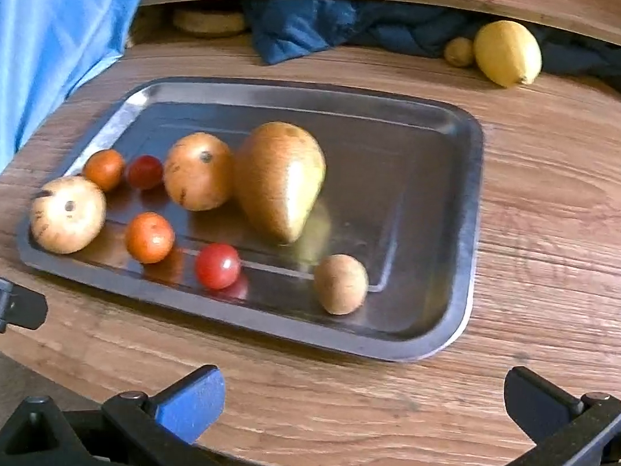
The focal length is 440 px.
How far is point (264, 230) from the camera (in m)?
0.23
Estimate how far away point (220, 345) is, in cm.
20.7
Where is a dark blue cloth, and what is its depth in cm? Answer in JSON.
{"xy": [290, 28], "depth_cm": 35.1}
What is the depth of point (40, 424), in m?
0.07
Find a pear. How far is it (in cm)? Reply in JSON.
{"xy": [280, 166], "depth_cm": 21.7}
